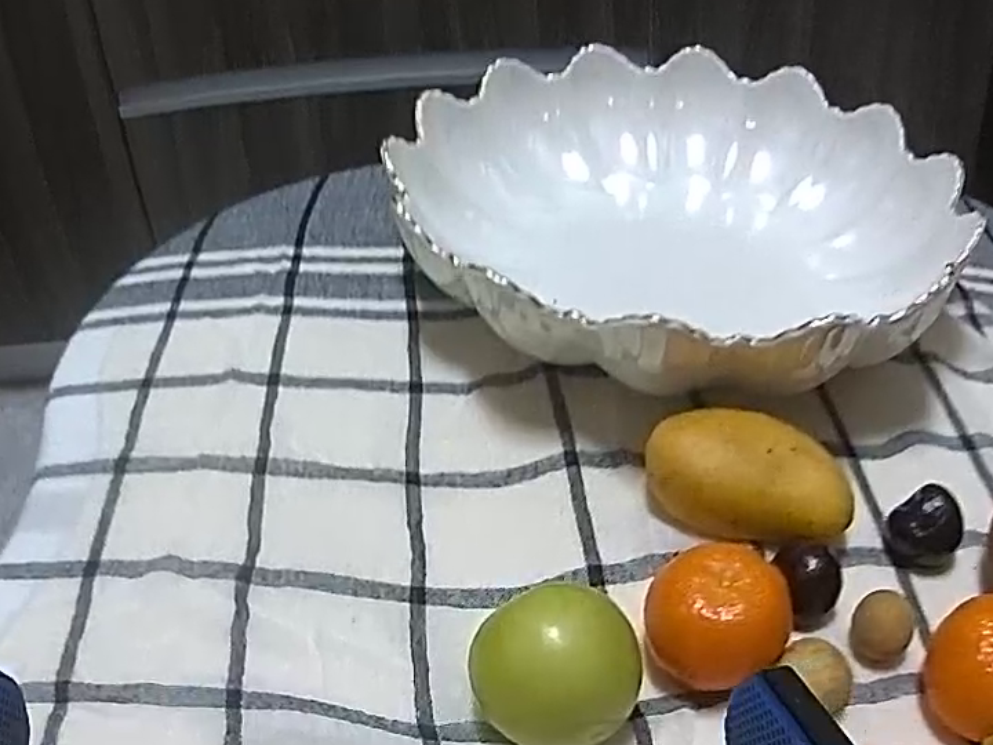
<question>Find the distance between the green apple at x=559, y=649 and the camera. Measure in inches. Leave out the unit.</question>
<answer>8.2</answer>
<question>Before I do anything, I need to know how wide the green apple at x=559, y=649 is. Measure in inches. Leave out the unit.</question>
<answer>1.8</answer>
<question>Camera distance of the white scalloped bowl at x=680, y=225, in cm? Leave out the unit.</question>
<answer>43.0</answer>
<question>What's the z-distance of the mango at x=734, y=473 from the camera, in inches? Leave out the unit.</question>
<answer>10.4</answer>
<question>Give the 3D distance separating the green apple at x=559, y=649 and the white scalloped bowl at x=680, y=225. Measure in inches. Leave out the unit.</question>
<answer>11.8</answer>
